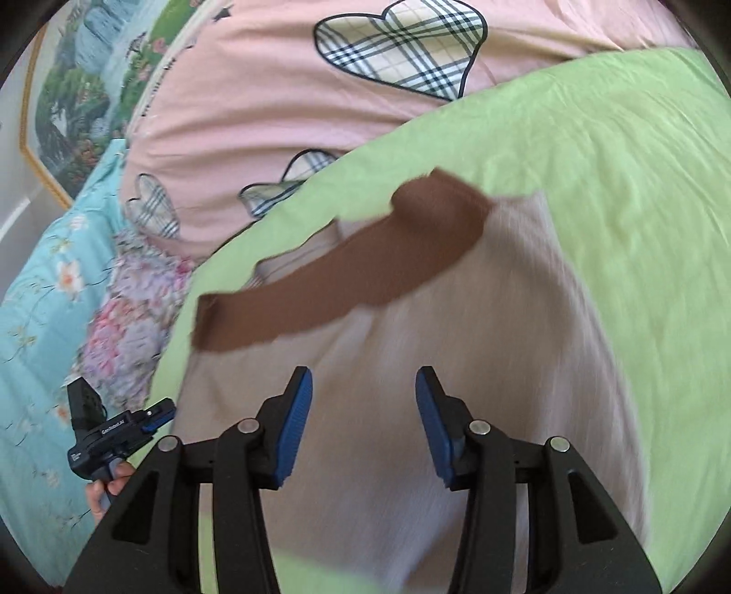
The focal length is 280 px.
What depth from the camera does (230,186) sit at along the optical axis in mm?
413

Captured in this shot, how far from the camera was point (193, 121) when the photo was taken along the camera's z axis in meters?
0.313

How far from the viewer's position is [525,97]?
0.210m

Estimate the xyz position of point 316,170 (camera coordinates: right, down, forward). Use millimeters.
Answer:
(-69, -196, 387)

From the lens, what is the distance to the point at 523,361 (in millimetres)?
113

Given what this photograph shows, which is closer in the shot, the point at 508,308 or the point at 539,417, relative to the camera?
the point at 539,417

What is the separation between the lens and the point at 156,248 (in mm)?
570

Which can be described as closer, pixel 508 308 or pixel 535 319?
pixel 535 319

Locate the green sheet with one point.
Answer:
(616, 182)

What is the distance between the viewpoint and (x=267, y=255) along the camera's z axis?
38.9 cm

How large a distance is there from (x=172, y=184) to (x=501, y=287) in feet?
1.842

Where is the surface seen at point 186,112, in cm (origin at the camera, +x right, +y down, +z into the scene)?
(-27.7, -29.6, 30.1)

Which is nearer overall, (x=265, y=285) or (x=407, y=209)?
(x=407, y=209)

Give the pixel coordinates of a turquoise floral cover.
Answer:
[46,297]

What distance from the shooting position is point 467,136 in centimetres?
24.6

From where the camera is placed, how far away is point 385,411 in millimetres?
163

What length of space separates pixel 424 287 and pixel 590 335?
0.120 metres

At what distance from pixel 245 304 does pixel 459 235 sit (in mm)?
255

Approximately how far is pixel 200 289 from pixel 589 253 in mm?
613
